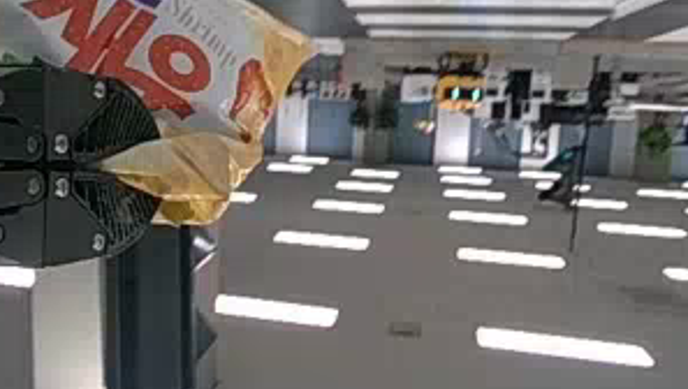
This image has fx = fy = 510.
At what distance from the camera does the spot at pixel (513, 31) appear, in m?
5.25 m.
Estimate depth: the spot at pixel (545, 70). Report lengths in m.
8.07 m.
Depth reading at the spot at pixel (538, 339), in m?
4.15 m.
